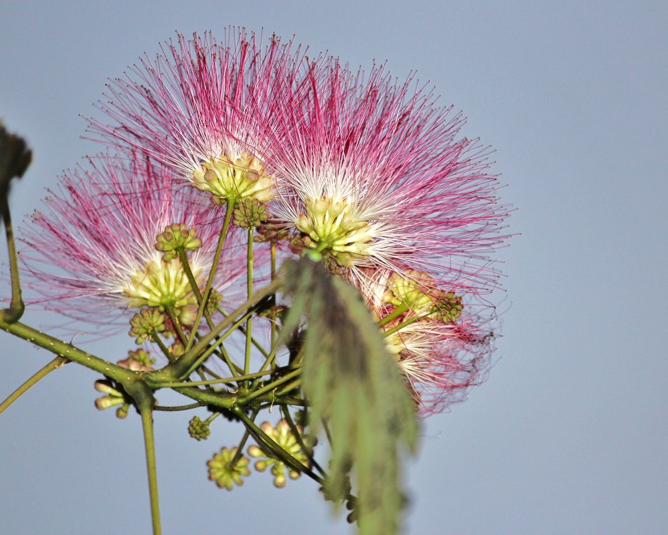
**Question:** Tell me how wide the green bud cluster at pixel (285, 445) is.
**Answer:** approximately 12 mm

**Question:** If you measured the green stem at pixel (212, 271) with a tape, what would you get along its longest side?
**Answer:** approximately 28 mm

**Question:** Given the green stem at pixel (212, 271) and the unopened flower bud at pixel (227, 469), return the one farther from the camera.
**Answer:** the unopened flower bud

